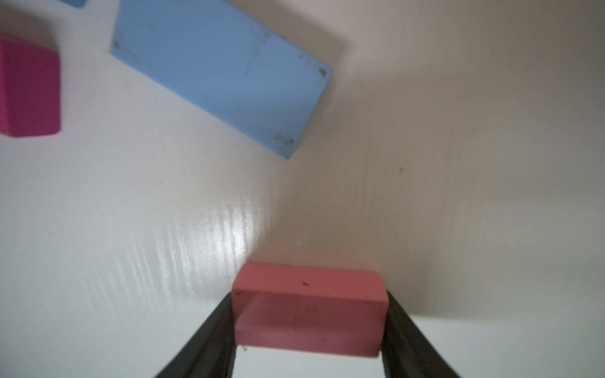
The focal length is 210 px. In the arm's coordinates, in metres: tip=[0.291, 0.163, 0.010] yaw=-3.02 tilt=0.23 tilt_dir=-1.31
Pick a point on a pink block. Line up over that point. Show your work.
Pink block: at (308, 281)
Spot straight below the gripper: (305, 307)
Offset right in the image ≈ 0.001 m
Offset up in the image ≈ 0.019 m
Image right, in the arm's axes = (cos(yaw), sin(yaw)) = (cos(-3.02), sin(-3.02)) = (-0.993, -0.121)
Image up, in the arm's axes = (-sin(yaw), cos(yaw)) = (0.121, -0.993)
Move = offset right · image right + offset up · image up = 0.001 · (-0.993, -0.121) + 0.019 · (0.121, -0.993) = (0.001, -0.019) m
New position = tip + move = (0.291, 0.163) + (0.001, -0.019) = (0.292, 0.144) m
Length of the move = √(0.001² + (-0.019)²) = 0.019 m
Lined up before the move (within 0.02 m)? 0.019 < 0.02, so yes
